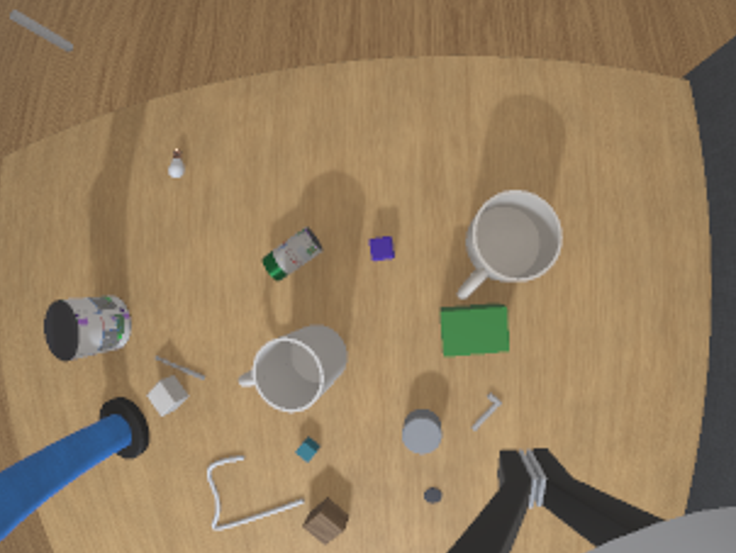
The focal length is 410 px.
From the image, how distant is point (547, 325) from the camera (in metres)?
0.426

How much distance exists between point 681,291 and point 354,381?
411mm

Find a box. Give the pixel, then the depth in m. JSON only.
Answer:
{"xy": [474, 330], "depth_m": 0.385}

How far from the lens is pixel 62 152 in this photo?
1.770 ft

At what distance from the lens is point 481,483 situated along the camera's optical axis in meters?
0.436

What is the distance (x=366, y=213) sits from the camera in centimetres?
45.8

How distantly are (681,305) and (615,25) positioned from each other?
134.2cm

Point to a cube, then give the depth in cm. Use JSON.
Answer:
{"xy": [325, 522], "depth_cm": 42.8}

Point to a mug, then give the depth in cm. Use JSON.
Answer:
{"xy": [513, 239], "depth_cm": 42.9}

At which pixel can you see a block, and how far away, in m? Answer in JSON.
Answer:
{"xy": [166, 395], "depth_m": 0.463}

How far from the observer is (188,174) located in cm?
49.5

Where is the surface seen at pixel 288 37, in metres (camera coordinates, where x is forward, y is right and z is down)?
(1.335, -0.313, -0.872)

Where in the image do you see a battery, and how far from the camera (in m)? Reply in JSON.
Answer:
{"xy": [293, 254], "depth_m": 0.438}

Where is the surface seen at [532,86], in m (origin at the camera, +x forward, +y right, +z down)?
(0.429, 0.187, -0.230)

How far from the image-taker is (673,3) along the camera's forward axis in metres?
1.100

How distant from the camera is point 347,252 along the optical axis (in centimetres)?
46.2

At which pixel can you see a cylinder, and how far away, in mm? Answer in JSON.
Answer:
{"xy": [422, 432], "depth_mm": 416}

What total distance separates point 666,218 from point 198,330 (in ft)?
1.946

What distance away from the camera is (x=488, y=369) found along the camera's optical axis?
0.436m

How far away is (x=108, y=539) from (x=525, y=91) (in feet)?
3.096
